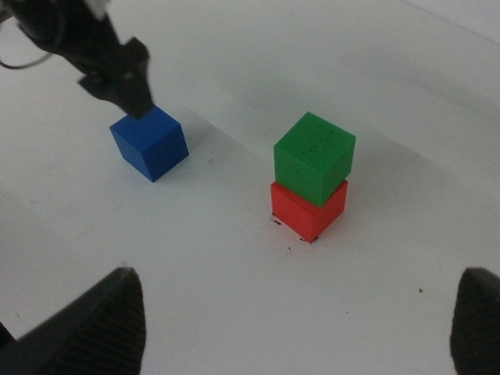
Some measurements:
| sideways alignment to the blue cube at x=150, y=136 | 5.0 inches to the left |
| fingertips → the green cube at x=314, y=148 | 11.6 inches |
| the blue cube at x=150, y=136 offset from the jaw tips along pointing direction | 14.9 inches |
